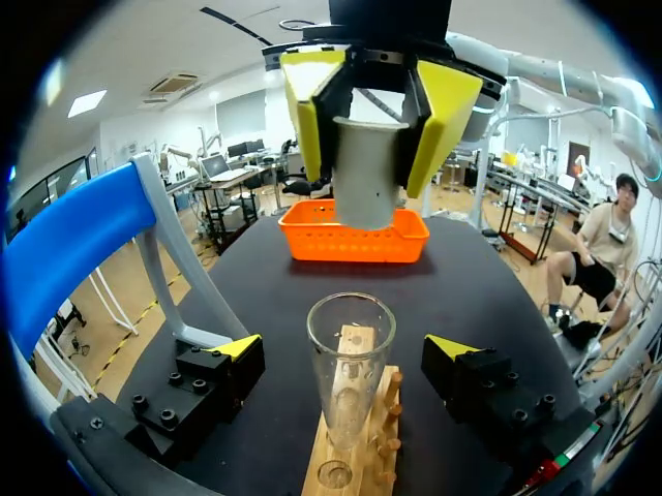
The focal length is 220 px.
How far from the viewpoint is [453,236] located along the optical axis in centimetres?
53.5

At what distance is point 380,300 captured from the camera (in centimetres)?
34.9

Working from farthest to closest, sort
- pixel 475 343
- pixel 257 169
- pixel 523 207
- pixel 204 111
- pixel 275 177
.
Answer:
pixel 204 111 > pixel 523 207 > pixel 275 177 > pixel 257 169 > pixel 475 343

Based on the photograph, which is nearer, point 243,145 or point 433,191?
point 433,191

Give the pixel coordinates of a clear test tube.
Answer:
(351, 357)

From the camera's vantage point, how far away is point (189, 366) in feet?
0.195

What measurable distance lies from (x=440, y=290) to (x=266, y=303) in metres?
0.302

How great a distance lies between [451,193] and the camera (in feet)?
12.088

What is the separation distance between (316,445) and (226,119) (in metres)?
6.560

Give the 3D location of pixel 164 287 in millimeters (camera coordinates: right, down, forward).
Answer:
(-236, 40, 222)

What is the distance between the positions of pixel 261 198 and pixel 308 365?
3.852m

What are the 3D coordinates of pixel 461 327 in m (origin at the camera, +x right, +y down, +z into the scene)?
(0.181, 0.104, 0.285)

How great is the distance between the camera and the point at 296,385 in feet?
0.738

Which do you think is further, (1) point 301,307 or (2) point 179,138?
(2) point 179,138

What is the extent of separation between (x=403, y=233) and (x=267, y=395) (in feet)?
1.497

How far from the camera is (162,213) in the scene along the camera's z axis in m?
0.150

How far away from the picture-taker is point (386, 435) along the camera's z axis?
0.515 feet

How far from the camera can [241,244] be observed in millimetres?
536

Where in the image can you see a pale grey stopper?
(367, 186)
